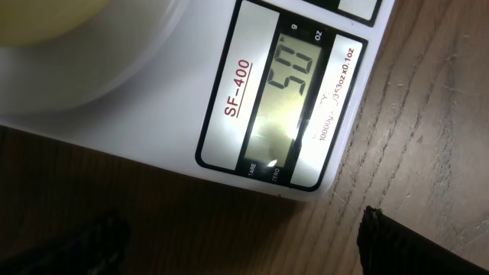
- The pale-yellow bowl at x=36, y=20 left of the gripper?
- Yes
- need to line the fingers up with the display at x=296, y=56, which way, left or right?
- That's right.
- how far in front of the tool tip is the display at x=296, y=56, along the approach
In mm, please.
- Still 33 millimetres.
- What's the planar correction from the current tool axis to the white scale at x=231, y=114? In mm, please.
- Shift 5 millimetres left and 37 millimetres up.
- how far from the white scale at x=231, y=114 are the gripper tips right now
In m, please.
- 0.044 metres, roughly.
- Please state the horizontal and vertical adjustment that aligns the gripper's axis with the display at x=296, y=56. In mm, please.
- It's 21 millimetres right and 58 millimetres up in the gripper's frame.
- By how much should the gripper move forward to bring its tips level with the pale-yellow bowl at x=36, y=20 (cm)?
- About 1.1 centimetres.
